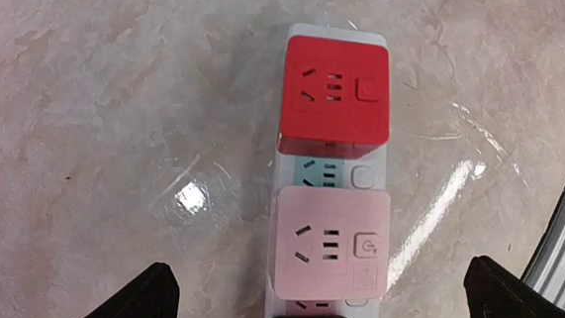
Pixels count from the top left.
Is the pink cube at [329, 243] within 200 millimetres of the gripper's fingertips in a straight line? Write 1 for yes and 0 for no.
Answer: 1
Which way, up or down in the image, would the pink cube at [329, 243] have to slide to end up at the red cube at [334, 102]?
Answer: up
